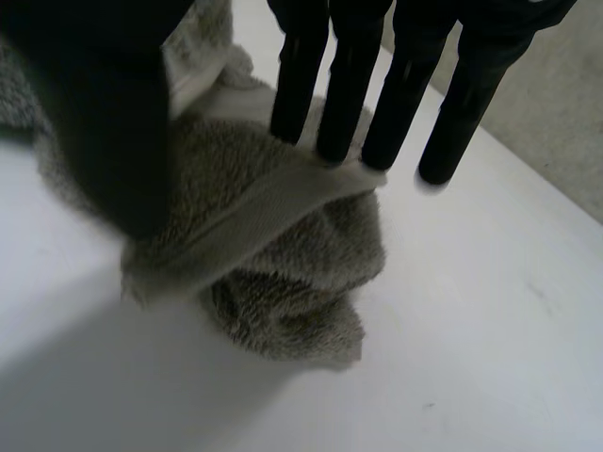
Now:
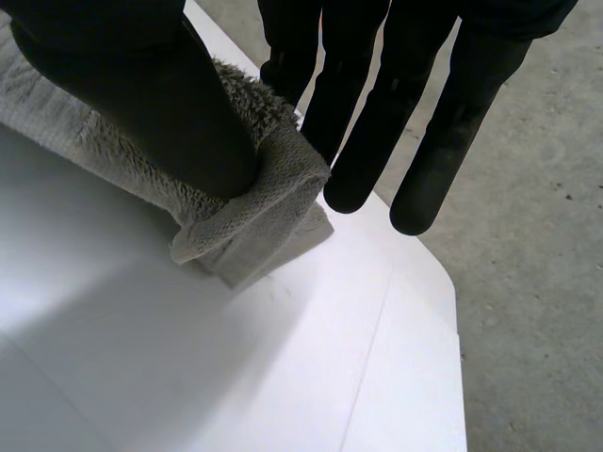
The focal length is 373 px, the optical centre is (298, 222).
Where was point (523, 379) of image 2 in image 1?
out of view
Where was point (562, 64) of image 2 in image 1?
out of view
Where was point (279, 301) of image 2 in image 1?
[556, 315]
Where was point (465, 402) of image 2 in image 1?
out of view
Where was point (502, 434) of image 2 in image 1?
out of view
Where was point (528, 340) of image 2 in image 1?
out of view
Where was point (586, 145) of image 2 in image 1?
out of view
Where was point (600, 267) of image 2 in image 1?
out of view
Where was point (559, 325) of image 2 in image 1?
out of view
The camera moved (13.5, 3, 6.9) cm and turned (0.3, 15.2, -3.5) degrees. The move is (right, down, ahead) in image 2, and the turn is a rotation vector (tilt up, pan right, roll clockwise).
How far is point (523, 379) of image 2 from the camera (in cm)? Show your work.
Match in image 1: out of view, so can't triangulate
Depth ≈ 65.3 cm
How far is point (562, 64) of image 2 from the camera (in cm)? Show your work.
Match in image 1: out of view, so can't triangulate
Depth ≈ 49.0 cm
